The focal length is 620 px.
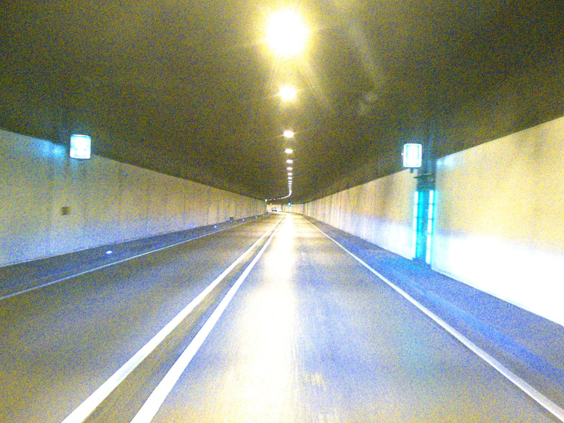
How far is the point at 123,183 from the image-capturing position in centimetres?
2207

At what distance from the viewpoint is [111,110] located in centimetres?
2008

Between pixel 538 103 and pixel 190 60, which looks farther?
pixel 190 60

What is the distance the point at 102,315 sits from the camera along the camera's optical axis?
28.5 feet

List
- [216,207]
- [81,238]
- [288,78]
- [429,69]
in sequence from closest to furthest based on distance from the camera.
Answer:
[429,69] → [288,78] → [81,238] → [216,207]

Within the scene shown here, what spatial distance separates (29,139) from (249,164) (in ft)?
119

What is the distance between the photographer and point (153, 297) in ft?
34.1

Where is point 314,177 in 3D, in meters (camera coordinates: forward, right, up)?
(65.02, 3.42, 3.46)

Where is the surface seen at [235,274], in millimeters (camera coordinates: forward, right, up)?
(14493, -1079, -1399)

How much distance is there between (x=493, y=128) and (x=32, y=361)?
8.46m

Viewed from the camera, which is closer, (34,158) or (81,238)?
(34,158)

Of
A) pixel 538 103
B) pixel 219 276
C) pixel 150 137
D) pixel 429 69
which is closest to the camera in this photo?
pixel 538 103

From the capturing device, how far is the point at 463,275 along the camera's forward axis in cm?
1238

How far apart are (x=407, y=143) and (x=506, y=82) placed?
915 cm

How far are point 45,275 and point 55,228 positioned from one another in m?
3.34

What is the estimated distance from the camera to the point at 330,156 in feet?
131

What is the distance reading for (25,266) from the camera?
13.0 meters

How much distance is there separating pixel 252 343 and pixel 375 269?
1015 cm

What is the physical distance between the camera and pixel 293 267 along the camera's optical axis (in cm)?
1633

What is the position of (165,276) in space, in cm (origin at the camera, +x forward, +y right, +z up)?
(1357, -253, -135)

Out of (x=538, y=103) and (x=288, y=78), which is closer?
(x=538, y=103)

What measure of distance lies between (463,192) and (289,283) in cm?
408

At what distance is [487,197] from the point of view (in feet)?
36.6
